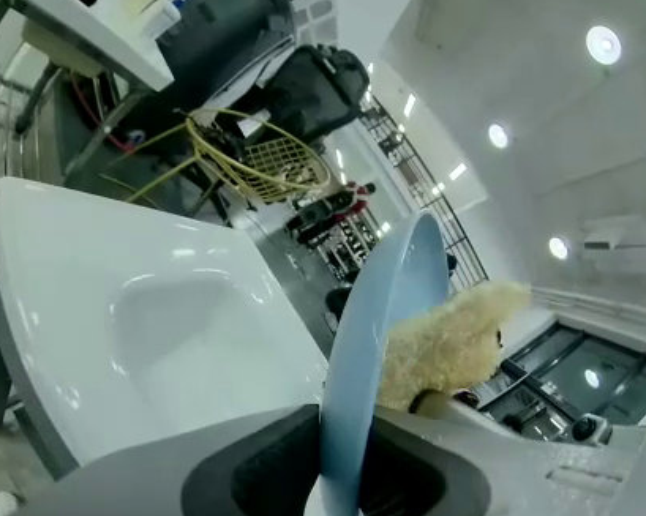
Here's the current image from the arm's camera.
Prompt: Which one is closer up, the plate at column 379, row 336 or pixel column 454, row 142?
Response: the plate at column 379, row 336

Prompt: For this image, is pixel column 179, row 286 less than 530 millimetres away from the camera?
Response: yes

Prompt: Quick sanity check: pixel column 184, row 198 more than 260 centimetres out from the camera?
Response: no

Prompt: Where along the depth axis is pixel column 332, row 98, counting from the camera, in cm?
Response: about 98.8 centimetres

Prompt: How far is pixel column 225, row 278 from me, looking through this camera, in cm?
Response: about 33.5 centimetres

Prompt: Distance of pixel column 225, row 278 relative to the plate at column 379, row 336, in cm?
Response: about 30.3 centimetres

